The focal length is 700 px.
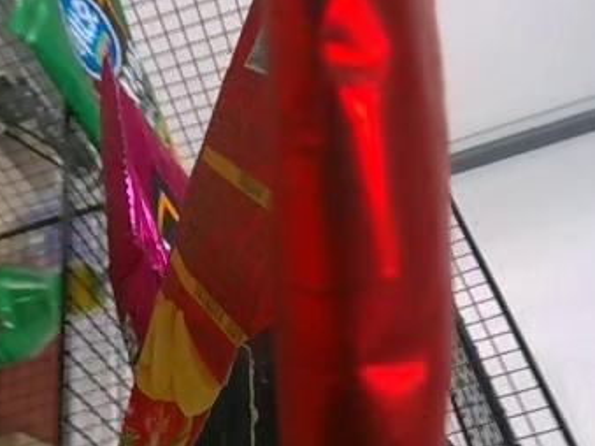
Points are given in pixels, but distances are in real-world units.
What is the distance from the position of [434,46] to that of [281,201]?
0.69 inches

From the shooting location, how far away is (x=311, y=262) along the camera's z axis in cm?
5.7

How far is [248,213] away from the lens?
13.2 centimetres

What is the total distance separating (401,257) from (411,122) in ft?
0.035

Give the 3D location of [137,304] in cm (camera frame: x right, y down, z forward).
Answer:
(-4.3, 2.2, 18.2)

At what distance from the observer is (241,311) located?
12.9 centimetres

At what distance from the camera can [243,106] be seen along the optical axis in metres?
0.139

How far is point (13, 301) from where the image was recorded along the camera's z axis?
1.328 feet

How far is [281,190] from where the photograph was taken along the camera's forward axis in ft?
0.194

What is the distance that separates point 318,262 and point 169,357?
9.7 cm

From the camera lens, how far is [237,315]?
129mm

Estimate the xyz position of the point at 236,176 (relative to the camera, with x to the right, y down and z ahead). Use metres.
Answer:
(-0.012, -0.009, 0.137)

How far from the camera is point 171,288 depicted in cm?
14.9

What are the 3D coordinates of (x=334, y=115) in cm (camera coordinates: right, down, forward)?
(0.3, -0.8, 5.6)

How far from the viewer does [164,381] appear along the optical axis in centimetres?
14.6
